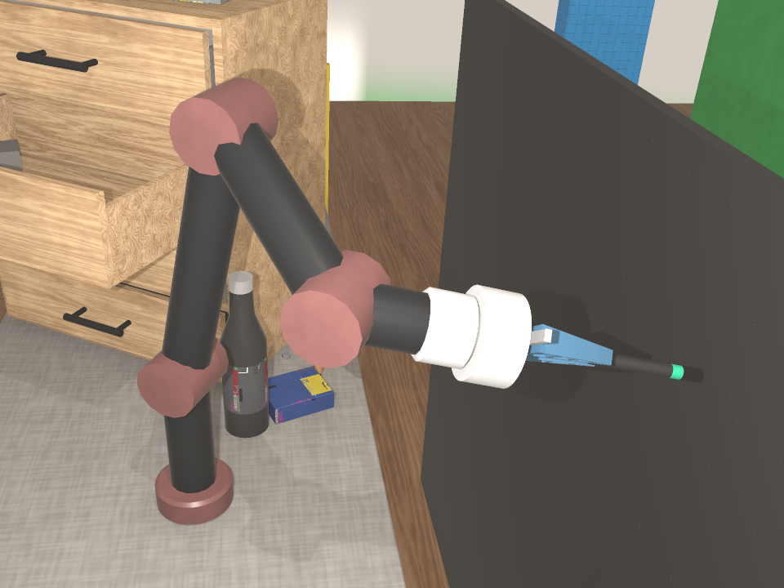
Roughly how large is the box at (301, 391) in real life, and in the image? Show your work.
True span ≈ 8.8 cm
Edges: (268, 402), (327, 384)
Apparent span = √((327 - 268)² + (402 - 384)²) = 62 px
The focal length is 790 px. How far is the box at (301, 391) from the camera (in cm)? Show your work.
Depth = focal length × true span / apparent span = 790 × 8.8 / 62 = 112.1 cm
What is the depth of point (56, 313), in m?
1.232
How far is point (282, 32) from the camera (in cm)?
104.1
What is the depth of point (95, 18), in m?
0.960
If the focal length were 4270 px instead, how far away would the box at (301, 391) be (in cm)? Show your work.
Depth = focal length × true span / apparent span = 4270 × 8.8 / 62 = 606.1 cm
